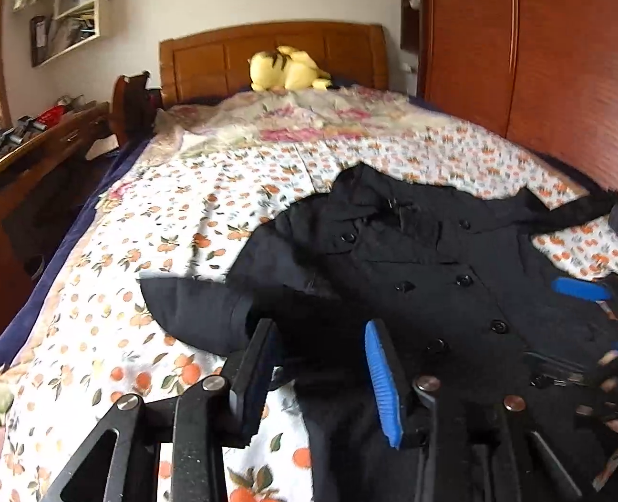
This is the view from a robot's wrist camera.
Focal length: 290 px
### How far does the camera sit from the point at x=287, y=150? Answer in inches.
32 inches

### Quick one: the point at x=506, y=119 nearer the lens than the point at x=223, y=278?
no

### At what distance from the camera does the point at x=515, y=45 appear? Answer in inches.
29 inches

